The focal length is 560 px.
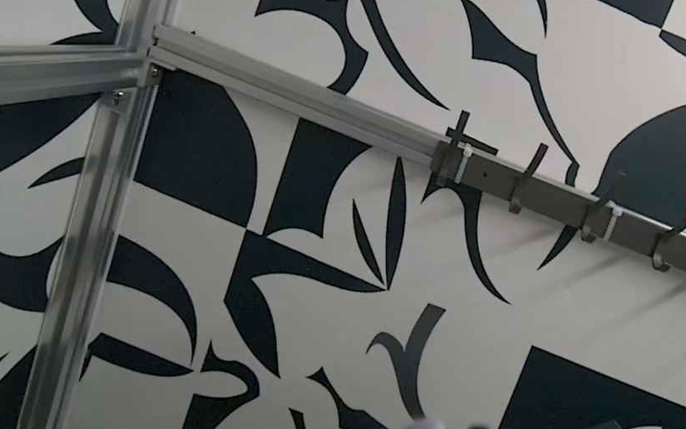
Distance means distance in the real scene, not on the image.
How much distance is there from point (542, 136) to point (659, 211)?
14.1 cm

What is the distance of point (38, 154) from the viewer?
55.2 cm

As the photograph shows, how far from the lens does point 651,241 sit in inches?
19.94

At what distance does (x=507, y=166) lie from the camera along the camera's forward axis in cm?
52.2

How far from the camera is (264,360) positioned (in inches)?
26.10

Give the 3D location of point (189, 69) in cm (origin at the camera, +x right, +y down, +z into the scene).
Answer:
(-14.2, -13.4, 56.7)

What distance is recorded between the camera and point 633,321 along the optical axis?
0.560 meters

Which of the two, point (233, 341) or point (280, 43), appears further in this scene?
point (233, 341)

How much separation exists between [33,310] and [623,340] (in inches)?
23.84

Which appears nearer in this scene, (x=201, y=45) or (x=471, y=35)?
(x=471, y=35)

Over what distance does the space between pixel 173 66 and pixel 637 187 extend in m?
0.474

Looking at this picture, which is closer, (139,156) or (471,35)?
(471,35)

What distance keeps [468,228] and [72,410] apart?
1.609 ft

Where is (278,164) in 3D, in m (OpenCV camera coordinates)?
(-0.061, -0.052, 0.603)

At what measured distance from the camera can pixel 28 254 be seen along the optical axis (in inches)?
23.67

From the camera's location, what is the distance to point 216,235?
0.638 m

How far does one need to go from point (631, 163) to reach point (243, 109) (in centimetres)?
40.0

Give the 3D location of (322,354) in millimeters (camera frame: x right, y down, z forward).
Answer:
(-15, 138, 646)

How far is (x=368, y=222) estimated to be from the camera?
1.958 feet

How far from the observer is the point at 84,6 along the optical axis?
0.520 m

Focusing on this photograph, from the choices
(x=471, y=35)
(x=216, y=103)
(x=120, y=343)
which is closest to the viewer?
(x=471, y=35)

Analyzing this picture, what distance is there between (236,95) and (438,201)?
23.1 centimetres

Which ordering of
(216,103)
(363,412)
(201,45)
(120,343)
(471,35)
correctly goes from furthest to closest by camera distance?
(120,343), (363,412), (216,103), (201,45), (471,35)
